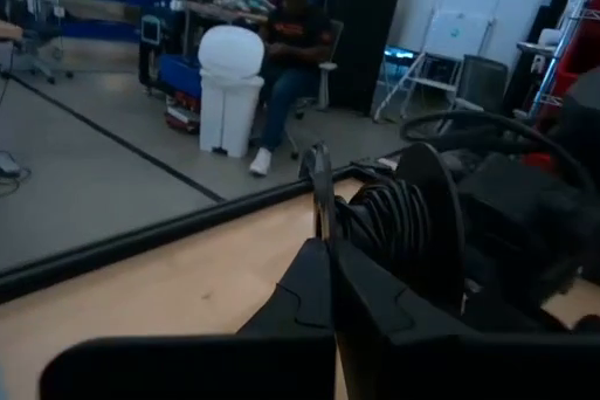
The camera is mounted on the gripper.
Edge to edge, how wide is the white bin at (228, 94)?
roughly 0.39 meters
